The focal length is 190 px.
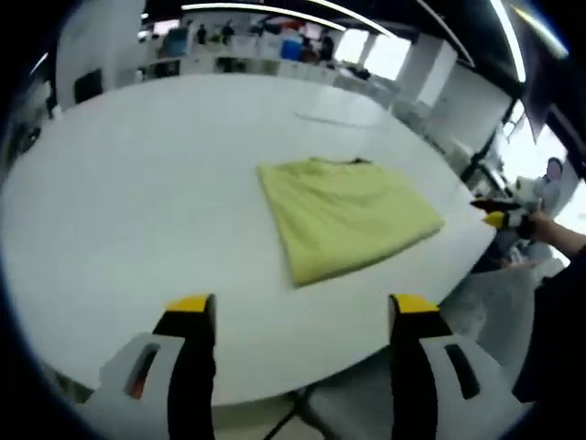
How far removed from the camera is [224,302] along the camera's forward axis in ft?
0.597

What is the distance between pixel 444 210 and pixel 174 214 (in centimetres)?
61.3

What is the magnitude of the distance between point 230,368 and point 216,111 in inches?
21.89

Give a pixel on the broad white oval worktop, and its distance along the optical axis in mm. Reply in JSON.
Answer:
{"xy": [137, 183], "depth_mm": 235}

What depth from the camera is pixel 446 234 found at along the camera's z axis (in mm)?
370

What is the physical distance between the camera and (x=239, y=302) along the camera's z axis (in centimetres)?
18.7

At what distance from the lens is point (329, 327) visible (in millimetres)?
193

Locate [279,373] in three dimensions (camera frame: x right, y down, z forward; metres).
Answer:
(-0.021, 0.158, 0.148)

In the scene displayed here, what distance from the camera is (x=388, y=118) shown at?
34.72 inches

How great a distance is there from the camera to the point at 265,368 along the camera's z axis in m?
0.148

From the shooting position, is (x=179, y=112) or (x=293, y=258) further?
(x=179, y=112)

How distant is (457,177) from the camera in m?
0.676

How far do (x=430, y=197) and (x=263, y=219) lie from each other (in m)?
0.457

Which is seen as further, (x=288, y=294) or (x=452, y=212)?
(x=452, y=212)

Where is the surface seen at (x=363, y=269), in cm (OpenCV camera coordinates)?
(8.7, 7.4, 25.5)

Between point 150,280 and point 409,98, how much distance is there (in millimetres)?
4884

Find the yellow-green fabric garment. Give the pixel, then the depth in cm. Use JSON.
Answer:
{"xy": [348, 216], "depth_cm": 30.6}

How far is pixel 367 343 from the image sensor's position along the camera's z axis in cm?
18.7
